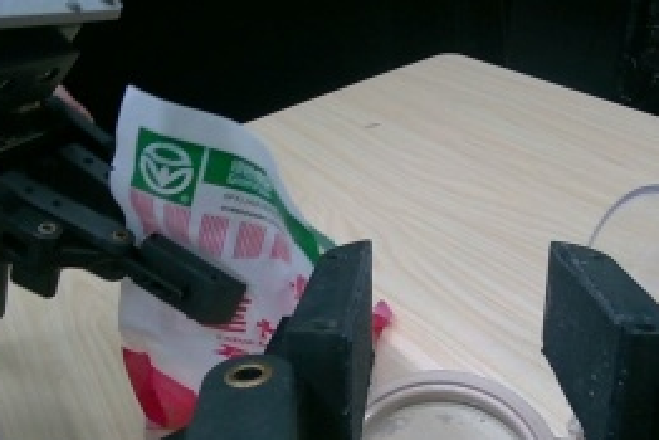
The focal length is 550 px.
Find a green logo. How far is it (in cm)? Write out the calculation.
Position in the image: (169, 157)
Edge pixels: (136, 157), (194, 176)
Span in pixels = √((194 − 136)² + (176 − 157)²) = 61 px
Actual span ≈ 2.0 cm
Distance from the camera = focal length × actual span / span in pixels = 550 × 2.0 / 61 = 18.0 cm
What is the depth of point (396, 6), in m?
1.639
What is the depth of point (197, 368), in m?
0.232
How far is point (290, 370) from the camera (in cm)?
6.9
